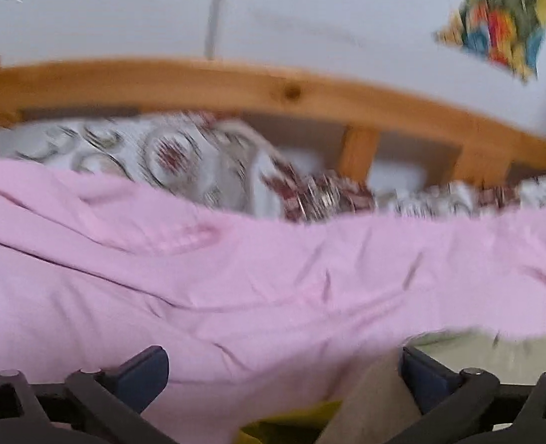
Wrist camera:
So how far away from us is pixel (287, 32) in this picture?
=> About 441mm
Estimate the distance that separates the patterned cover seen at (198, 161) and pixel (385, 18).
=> About 320mm
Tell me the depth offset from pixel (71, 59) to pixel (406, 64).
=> About 135mm
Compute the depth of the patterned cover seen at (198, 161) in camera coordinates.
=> About 369mm
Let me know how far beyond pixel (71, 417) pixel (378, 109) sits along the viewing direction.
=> About 366mm
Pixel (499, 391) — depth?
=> About 78mm
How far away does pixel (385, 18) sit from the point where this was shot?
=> About 446mm
